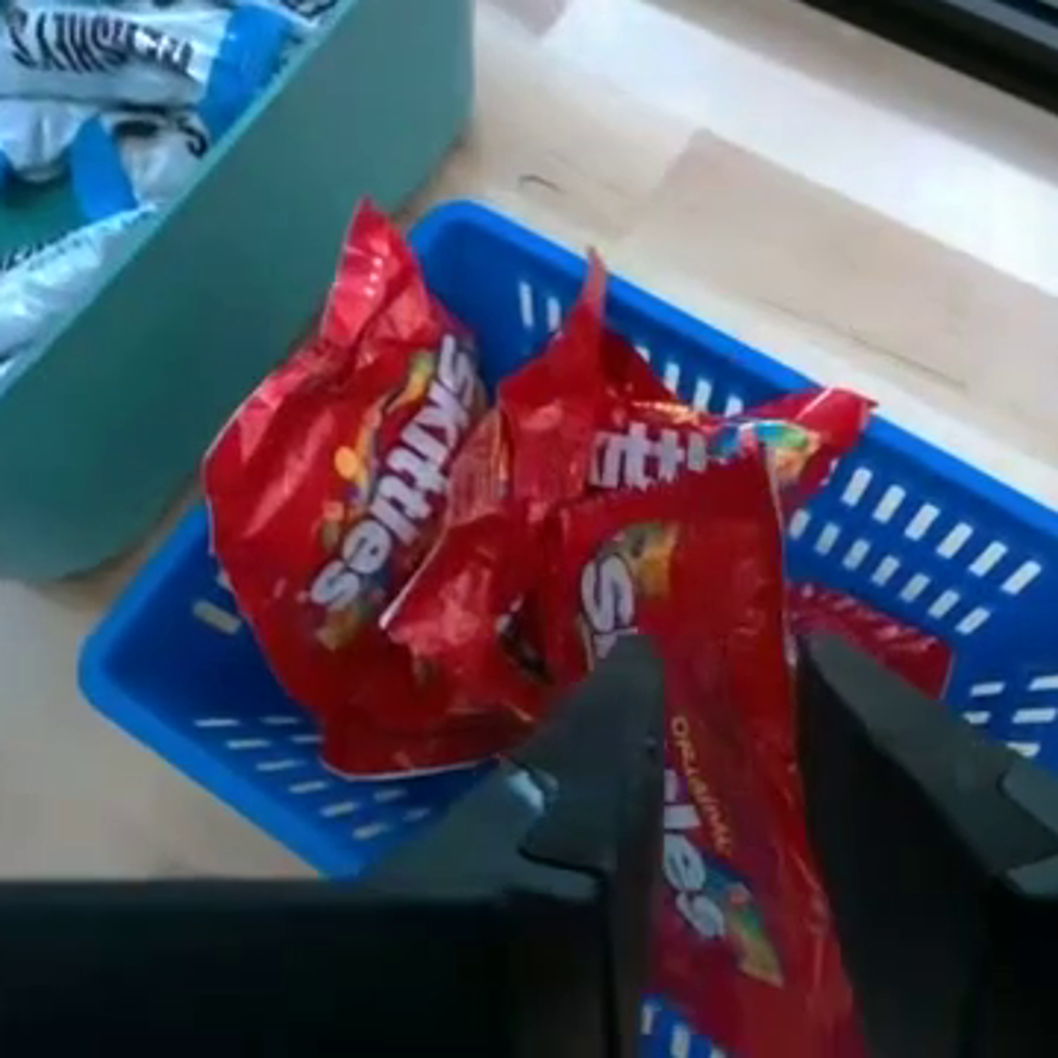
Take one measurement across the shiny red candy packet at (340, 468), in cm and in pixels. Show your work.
Real size ≈ 9.1 cm
Opposite edges: (321, 720), (361, 211)
Size in the image = √((361 - 321)² + (720 - 211)²) = 511 px
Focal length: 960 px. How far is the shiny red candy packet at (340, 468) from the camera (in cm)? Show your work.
Distance = focal length × real size / size in the image = 960 × 9.1 / 511 = 17.1 cm
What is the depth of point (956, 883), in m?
0.064
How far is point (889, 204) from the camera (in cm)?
25.0
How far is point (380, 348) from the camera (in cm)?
16.8
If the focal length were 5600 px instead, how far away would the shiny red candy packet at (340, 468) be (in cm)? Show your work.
Distance = focal length × real size / size in the image = 5600 × 9.1 / 511 = 99.7 cm
